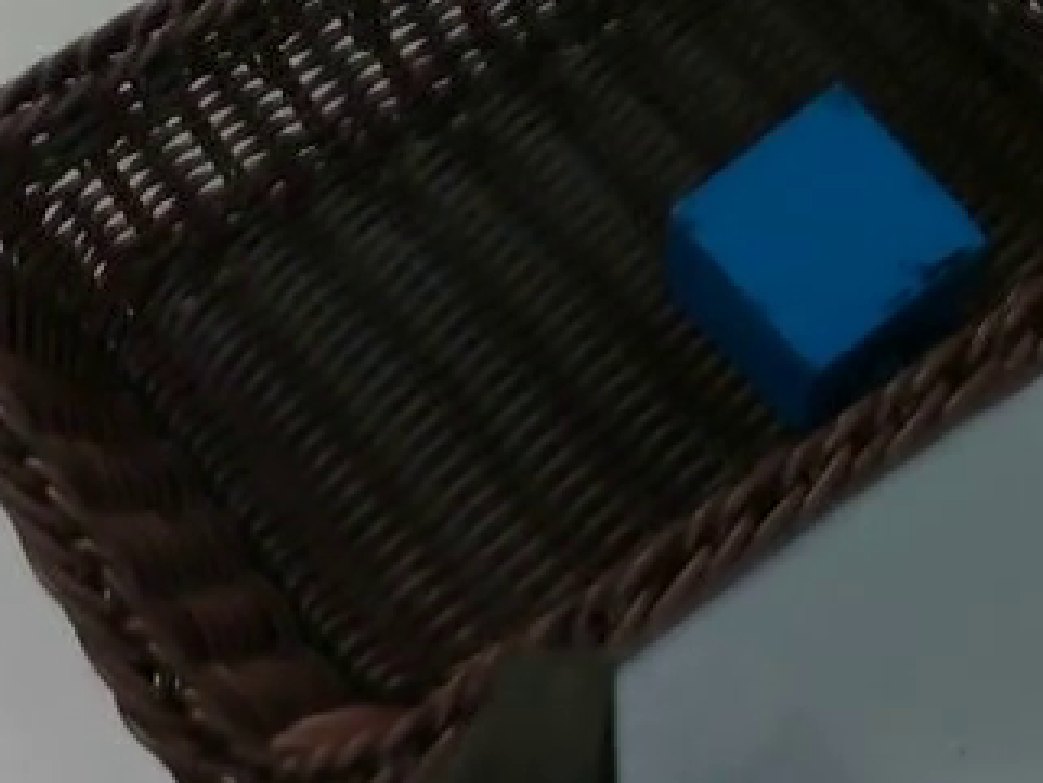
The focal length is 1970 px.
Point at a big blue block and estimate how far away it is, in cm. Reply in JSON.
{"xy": [823, 255], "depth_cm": 42.3}
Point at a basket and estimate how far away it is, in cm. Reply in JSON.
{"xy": [274, 300], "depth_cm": 48.6}
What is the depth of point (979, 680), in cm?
44.4
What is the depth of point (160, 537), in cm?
41.9
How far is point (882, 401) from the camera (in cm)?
39.9
